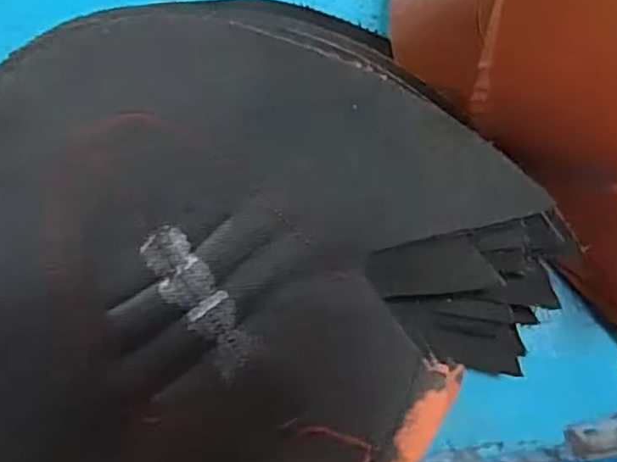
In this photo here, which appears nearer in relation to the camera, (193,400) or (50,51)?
(193,400)

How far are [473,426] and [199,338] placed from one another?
13.6cm

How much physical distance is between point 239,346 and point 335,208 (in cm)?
5.3

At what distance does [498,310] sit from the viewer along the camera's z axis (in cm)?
25.3

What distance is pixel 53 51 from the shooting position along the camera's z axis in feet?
0.737

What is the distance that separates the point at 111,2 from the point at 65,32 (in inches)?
2.61

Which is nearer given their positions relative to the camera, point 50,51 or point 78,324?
point 78,324

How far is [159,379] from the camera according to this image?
19.7cm

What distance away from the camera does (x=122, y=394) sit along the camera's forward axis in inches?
7.66

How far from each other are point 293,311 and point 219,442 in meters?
0.045

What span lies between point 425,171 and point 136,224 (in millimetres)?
94

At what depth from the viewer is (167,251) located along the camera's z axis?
0.209m

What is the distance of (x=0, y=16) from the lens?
28.0cm

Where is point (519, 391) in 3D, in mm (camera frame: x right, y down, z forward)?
(87, 66, 284)

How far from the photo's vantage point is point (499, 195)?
0.210 metres

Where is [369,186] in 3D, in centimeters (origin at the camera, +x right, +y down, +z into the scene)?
(1.9, -1.5, 21.2)

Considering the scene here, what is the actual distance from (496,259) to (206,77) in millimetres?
115

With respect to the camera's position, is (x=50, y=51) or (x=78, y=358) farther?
(x=50, y=51)

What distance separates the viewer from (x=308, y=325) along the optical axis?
210 mm

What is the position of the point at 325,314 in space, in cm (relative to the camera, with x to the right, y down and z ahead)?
(0.5, 2.6, 21.1)

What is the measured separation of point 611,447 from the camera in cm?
28.5
